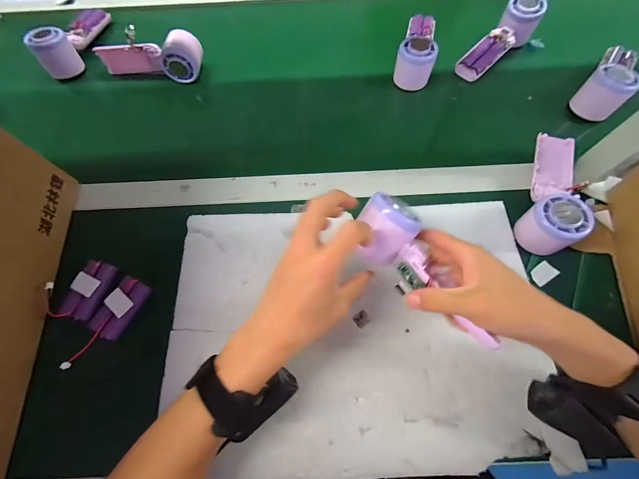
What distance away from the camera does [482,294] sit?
23.2cm

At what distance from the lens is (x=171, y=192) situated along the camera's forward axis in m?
0.40

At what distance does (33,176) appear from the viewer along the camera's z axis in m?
0.34

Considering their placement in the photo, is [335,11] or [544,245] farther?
[335,11]

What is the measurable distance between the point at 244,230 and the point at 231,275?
2.28 inches

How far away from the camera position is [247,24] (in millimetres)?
530

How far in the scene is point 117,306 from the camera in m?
0.33

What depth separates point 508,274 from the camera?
0.773 feet

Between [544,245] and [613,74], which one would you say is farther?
[613,74]

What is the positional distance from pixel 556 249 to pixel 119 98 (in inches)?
28.91

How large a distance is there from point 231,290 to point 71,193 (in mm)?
264

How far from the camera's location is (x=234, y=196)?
0.40 meters

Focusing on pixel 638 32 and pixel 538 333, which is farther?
pixel 638 32

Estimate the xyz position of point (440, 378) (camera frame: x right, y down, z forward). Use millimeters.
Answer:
(124, 144, 300)

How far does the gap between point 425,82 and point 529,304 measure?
1.243ft

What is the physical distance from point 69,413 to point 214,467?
0.770ft

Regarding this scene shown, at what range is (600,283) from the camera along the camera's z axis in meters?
0.34

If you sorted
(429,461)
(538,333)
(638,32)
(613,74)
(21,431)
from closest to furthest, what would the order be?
(538,333) → (429,461) → (21,431) → (613,74) → (638,32)

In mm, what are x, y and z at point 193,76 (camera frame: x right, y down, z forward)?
(-206, -267, 476)

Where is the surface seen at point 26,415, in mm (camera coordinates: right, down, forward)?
(-310, 187, 308)

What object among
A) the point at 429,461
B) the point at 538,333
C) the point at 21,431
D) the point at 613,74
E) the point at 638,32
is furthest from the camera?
the point at 638,32

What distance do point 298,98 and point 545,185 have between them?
463mm

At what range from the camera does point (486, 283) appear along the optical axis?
23.4cm
